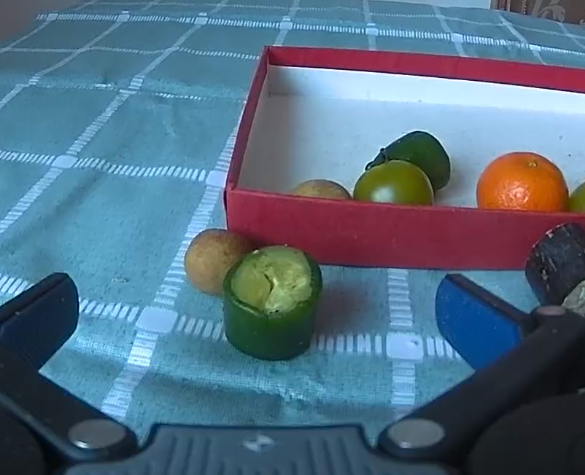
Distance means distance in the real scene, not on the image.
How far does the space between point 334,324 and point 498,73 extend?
25.5cm

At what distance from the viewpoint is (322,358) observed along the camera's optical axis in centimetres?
18.8

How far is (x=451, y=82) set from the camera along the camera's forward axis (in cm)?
36.3

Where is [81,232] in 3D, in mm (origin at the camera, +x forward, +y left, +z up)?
(237, 96, 1)

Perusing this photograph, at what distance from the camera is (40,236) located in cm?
23.0

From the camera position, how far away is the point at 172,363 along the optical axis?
0.18 meters

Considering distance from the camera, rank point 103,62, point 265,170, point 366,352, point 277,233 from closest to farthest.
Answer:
point 366,352
point 277,233
point 265,170
point 103,62

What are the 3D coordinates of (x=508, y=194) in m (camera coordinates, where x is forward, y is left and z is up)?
(0.225, -0.095, 0.016)

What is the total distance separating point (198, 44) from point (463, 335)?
1.374 feet

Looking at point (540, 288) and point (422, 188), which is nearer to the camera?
point (540, 288)

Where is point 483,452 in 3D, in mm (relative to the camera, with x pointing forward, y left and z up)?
(61, -24, -27)

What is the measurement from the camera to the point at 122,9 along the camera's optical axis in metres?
0.59

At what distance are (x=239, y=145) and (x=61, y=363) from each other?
0.12m

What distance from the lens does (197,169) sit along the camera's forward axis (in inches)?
11.40

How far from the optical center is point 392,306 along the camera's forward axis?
0.21 m

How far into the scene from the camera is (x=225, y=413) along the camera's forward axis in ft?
0.55

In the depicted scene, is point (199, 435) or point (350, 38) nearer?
point (199, 435)

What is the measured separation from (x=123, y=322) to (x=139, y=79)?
0.25 metres

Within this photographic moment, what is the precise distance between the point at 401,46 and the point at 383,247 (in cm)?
34.2

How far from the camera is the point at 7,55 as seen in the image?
0.45 metres

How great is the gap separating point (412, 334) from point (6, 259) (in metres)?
0.17

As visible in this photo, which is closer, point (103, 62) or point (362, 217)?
point (362, 217)

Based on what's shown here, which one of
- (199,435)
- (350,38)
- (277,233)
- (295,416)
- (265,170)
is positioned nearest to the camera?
(199,435)
